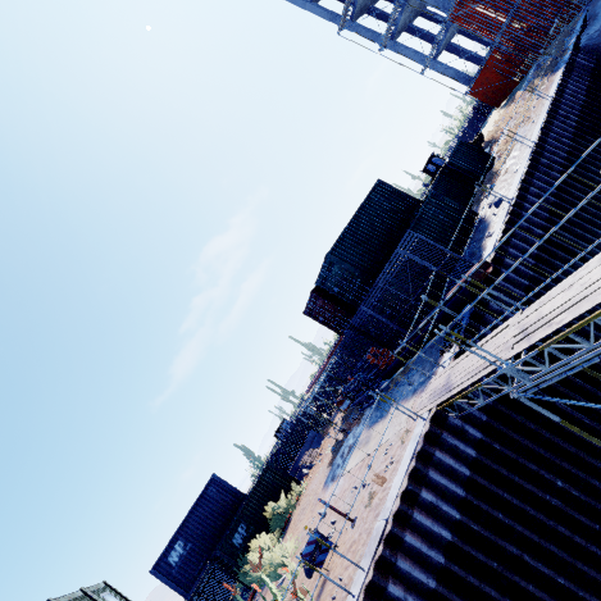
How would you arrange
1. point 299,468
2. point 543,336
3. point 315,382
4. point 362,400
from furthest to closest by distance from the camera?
point 299,468
point 315,382
point 362,400
point 543,336

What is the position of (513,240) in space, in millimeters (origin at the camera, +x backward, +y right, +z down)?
(-13900, 6979, -1944)

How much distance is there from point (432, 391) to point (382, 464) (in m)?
2.47

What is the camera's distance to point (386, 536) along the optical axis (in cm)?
858

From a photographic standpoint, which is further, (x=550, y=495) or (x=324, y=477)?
(x=324, y=477)

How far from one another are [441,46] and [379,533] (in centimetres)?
3836

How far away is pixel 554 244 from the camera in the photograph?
46.9 feet

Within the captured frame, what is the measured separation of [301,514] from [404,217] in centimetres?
1579

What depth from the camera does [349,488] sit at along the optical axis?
13925mm

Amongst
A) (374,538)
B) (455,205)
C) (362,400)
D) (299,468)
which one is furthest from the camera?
(299,468)

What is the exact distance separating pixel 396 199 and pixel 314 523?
15.6 m

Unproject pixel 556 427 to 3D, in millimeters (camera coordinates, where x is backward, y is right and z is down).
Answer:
(-10652, 6532, 3269)

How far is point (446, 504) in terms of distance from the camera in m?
9.10

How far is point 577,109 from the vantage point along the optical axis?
19185 mm

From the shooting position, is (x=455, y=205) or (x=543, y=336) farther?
(x=455, y=205)

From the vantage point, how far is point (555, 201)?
606 inches

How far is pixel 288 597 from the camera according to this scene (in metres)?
12.2

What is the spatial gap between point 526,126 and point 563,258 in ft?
38.4

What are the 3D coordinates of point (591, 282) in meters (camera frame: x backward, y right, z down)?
(-6.64, 4.54, -0.26)

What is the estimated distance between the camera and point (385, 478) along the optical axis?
411 inches

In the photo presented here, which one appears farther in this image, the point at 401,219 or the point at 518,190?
the point at 401,219

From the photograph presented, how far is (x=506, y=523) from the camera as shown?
9101mm

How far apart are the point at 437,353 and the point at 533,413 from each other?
3065 millimetres
